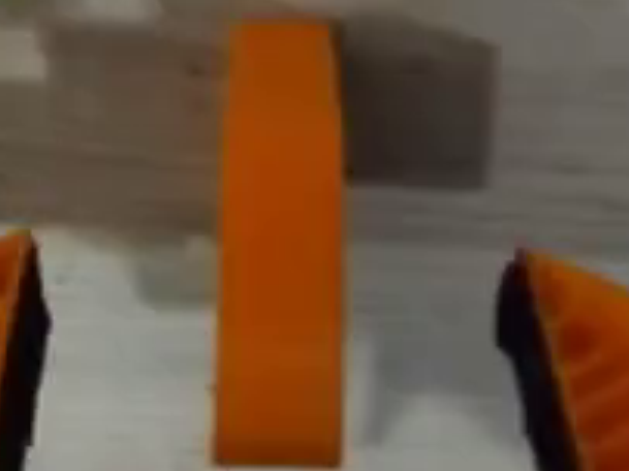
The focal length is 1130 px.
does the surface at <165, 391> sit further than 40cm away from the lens No
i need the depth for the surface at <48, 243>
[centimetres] About 24.9cm
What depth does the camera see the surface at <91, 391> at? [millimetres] About 271mm
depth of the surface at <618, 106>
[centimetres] About 23.7cm
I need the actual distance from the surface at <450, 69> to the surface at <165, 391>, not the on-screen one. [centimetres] About 10.3cm
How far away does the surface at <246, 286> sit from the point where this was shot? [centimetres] About 17.0cm
